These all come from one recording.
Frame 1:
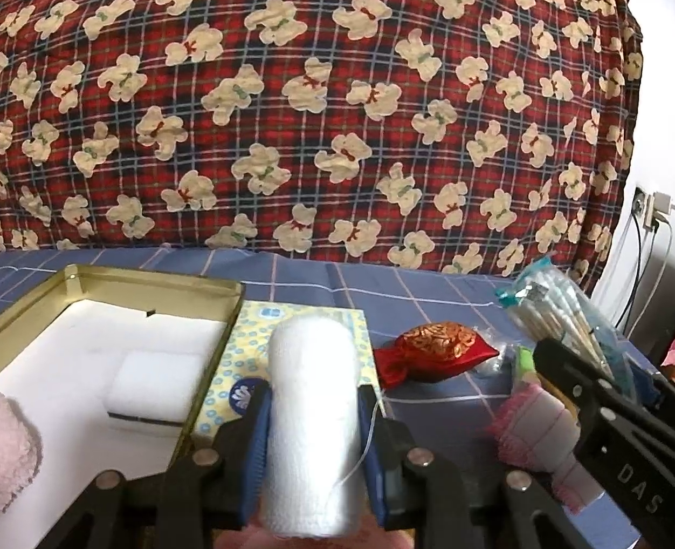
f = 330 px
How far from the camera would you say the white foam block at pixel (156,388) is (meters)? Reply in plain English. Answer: It's about 0.163 m away.
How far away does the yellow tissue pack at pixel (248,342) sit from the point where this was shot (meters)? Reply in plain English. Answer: The yellow tissue pack at pixel (248,342) sits about 0.187 m away.
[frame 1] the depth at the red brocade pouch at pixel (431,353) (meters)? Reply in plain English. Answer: 0.254 m.
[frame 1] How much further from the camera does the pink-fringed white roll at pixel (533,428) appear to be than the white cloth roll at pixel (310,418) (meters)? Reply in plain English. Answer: That's about 0.074 m.
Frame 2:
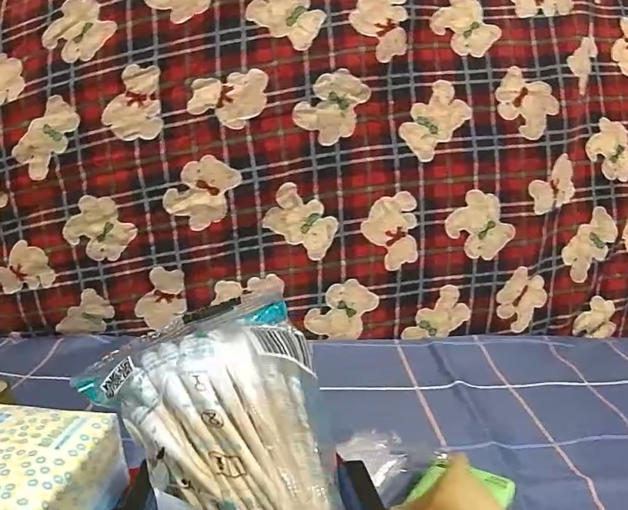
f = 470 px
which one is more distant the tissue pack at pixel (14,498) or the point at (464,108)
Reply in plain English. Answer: The point at (464,108) is the more distant one.
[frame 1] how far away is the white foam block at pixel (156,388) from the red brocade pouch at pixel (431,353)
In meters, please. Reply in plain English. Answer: Roughly 0.204 m in a straight line.
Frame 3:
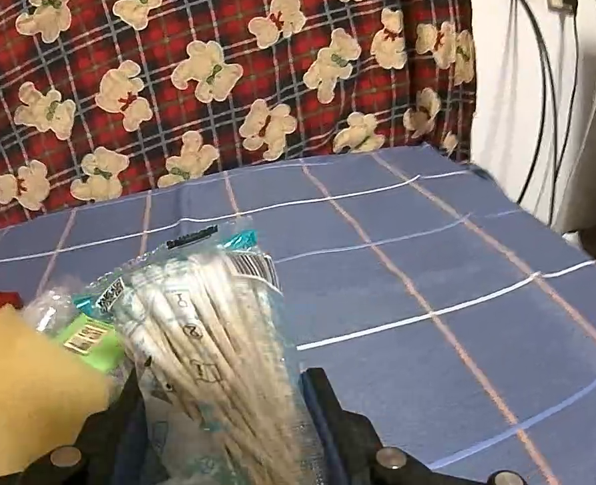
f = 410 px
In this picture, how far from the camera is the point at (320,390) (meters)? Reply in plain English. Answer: Approximately 0.100 m.
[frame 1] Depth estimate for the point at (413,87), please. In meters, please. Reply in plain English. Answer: Its depth is about 0.402 m.
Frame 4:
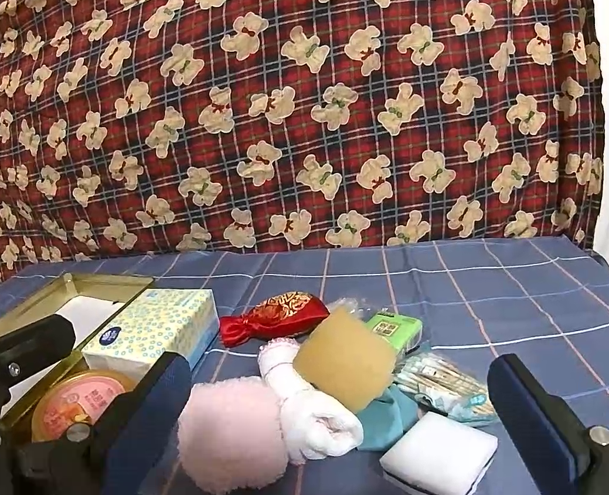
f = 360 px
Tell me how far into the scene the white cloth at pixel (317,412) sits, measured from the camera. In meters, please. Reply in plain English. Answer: Depth: 0.214 m.
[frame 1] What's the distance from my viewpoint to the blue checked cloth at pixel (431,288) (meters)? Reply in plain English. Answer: Estimated at 0.464 m.
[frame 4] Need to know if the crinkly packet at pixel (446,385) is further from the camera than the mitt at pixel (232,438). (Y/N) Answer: Y.
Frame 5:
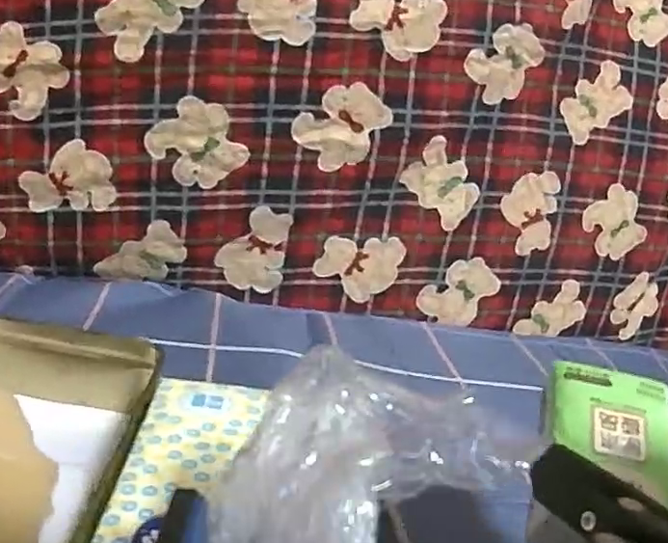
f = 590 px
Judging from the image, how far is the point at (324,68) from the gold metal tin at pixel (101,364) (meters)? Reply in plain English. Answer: Straight line: 0.276 m.
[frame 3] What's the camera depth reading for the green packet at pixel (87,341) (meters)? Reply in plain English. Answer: Approximately 0.192 m.
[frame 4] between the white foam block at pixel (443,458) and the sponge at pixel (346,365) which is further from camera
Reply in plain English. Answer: The sponge lies farther out.
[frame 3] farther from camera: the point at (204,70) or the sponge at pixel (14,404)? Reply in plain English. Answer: The farther one is the point at (204,70).
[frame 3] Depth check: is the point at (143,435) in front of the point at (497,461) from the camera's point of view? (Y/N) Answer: Y.
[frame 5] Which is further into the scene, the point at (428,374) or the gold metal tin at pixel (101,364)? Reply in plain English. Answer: The point at (428,374), by depth.
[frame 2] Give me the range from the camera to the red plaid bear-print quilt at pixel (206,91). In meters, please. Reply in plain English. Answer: It's about 0.422 m away.
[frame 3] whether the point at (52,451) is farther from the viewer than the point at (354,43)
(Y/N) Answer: N.
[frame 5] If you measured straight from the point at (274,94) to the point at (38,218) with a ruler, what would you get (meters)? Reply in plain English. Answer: Best guess: 0.208 m.
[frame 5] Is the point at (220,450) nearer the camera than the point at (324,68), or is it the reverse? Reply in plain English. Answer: The point at (220,450) is closest.
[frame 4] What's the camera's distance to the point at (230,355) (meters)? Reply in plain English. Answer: That's 0.351 m.
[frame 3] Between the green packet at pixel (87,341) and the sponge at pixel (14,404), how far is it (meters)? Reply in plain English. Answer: It comes to 0.081 m.
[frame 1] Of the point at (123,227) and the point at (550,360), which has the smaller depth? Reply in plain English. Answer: It looks like the point at (550,360) is nearer.
